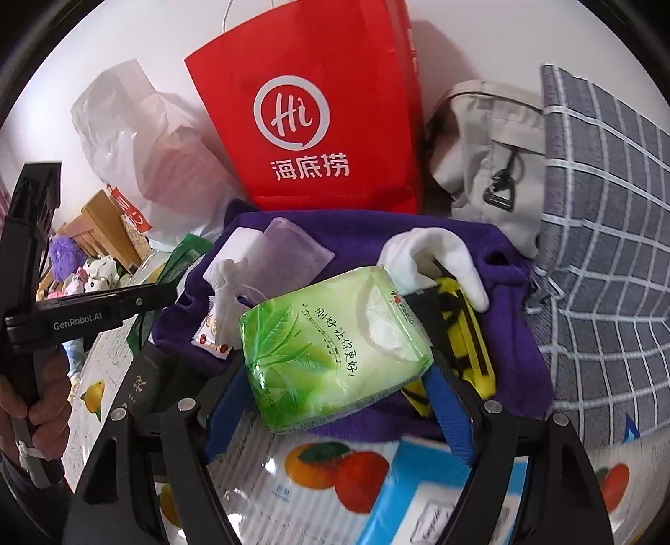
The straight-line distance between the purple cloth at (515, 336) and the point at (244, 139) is 33.3 cm.
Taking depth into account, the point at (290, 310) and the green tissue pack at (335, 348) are 2.6 cm apart.
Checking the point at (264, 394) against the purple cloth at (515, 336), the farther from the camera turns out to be the purple cloth at (515, 336).
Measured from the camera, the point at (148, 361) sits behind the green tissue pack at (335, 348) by 7.9 cm.
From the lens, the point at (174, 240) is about 33.4 cm away.
